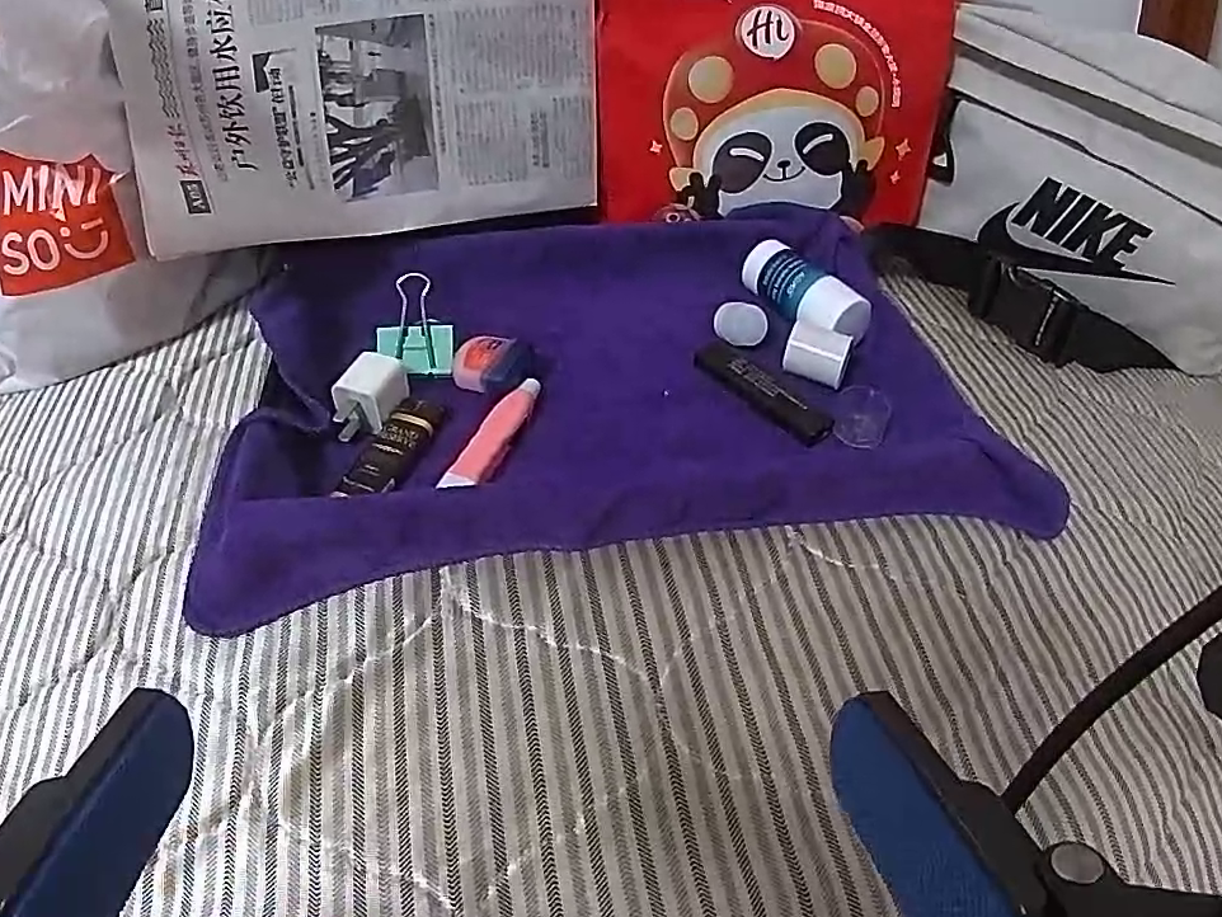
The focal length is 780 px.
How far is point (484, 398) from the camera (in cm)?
39.0
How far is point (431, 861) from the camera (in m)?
0.236
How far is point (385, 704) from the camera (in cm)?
28.1
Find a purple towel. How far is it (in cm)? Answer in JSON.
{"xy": [602, 484], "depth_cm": 30.3}
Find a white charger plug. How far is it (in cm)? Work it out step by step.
Position in the image: (362, 393)
Endpoints: (343, 423), (397, 359)
Apparent size = √((397 − 343)² + (423 − 359)²) = 84 px
Physical size ≈ 4.0 cm
Distance = focal length × physical size ÷ apparent size = 780 × 4.0 ÷ 84 = 37.1 cm
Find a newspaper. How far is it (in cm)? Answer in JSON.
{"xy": [358, 62], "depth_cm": 37.9}
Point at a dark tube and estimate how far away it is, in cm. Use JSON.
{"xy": [395, 447], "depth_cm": 35.5}
